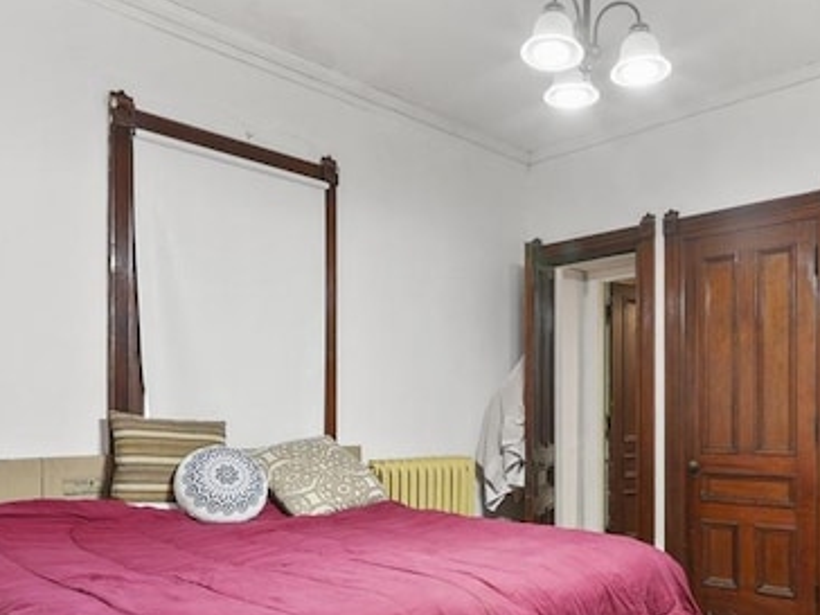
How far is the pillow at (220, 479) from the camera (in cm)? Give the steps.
Endpoints: (172, 483), (268, 483)
Actual size ~ 35.3 cm
Apparent size = 268 - 172 = 96 px
Focal length ~ 750 px
Distance from the camera = focal length * actual size / apparent size = 750 * 35.3 / 96 = 275.8 cm
